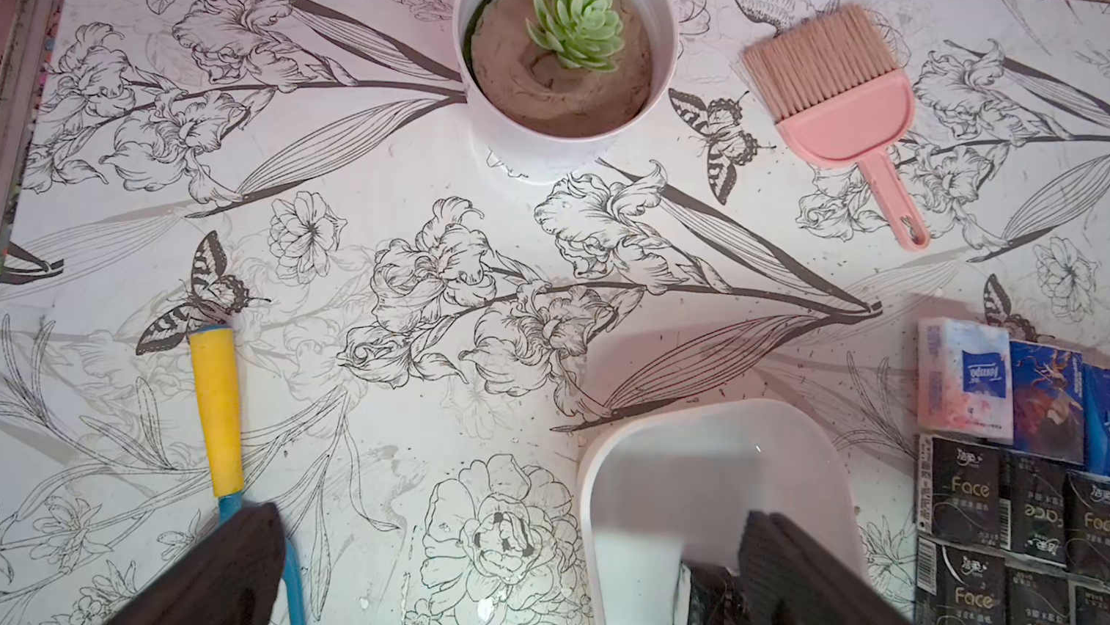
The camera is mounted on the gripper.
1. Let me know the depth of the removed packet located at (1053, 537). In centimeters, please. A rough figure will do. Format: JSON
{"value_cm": 34}
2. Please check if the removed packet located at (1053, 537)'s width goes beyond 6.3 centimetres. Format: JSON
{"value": false}
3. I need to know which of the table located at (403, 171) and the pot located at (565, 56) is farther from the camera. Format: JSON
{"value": "table"}
